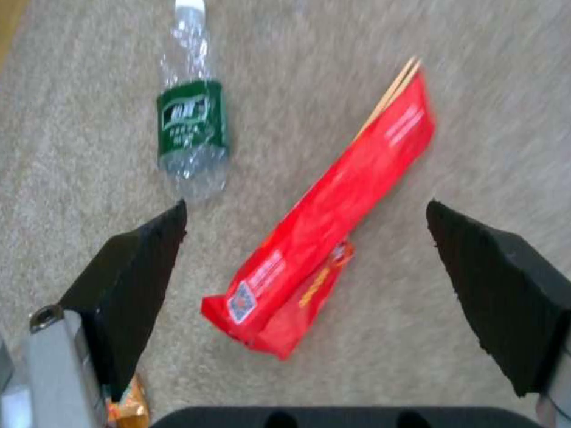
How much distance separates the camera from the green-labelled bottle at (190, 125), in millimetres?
Around 280 mm
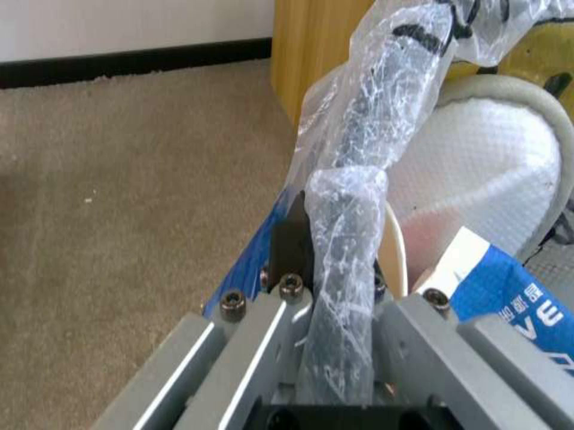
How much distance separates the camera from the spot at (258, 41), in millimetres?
Around 909 mm
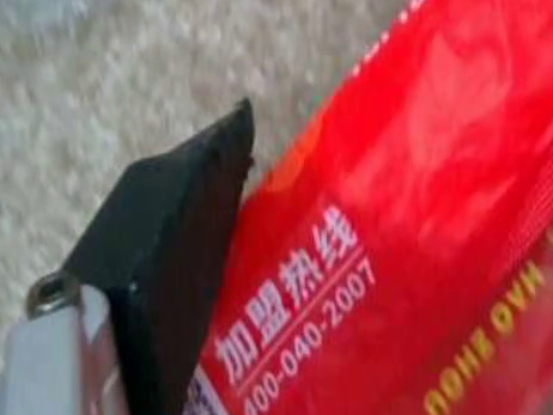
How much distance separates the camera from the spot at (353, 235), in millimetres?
Around 117 mm
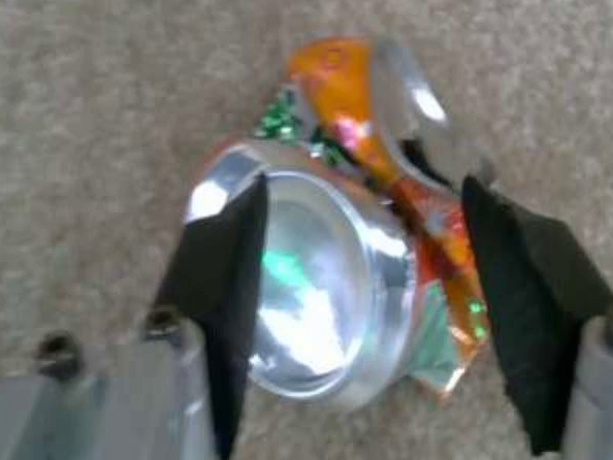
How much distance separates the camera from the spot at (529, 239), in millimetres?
Around 97 mm
